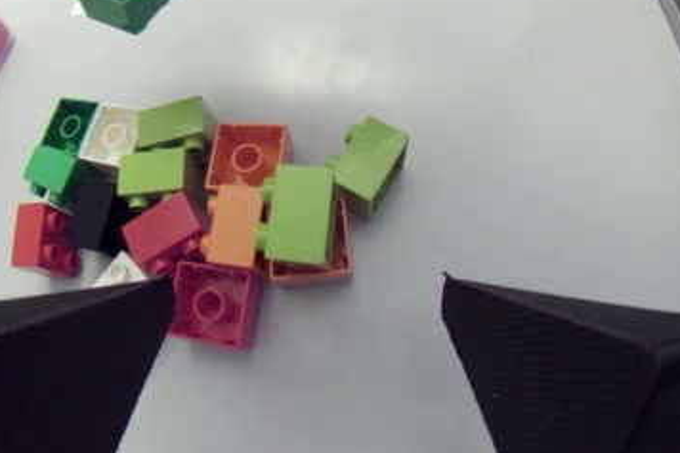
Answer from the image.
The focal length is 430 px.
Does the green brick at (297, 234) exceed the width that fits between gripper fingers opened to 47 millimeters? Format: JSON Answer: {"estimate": false}
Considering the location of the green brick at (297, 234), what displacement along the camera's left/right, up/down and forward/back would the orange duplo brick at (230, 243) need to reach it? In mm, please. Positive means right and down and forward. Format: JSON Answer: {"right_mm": 26, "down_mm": -7, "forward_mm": -24}
